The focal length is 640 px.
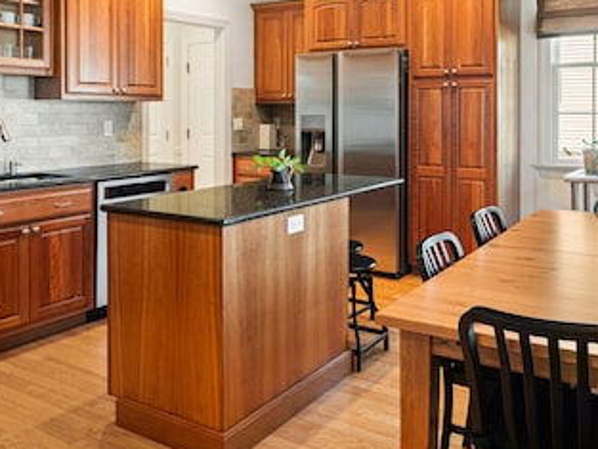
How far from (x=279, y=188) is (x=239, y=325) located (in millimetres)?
812

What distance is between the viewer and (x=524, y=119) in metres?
5.15

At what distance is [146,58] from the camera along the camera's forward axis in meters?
4.68

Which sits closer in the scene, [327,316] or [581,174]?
[327,316]

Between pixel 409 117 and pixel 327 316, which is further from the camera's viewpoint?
pixel 409 117

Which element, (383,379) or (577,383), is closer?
(577,383)

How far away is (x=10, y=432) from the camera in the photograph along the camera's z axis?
9.31ft

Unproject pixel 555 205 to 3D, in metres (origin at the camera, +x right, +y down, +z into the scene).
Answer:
(2.09, -0.16, 5.11)

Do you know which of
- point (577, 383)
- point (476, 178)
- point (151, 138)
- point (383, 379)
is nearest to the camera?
point (577, 383)

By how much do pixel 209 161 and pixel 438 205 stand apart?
227 centimetres

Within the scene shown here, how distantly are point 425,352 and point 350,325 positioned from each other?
2.03 m

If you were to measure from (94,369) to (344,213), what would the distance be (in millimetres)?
1568

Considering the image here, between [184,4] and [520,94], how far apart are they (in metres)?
2.97

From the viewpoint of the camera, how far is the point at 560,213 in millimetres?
3548

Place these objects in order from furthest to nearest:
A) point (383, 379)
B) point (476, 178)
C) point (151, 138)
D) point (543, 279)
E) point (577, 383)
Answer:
point (151, 138)
point (476, 178)
point (383, 379)
point (543, 279)
point (577, 383)

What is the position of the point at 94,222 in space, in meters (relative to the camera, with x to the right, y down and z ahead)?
(-1.29, -0.02, 4.12)

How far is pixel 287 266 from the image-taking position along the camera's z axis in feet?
9.39

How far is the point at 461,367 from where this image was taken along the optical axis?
2.15 m

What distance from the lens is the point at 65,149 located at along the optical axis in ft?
15.1

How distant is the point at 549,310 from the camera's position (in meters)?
1.83

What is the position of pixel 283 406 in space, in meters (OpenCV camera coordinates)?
(-0.06, 0.79, 2.89)

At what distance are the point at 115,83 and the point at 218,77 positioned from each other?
163 centimetres

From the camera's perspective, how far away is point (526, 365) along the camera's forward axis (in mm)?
1529
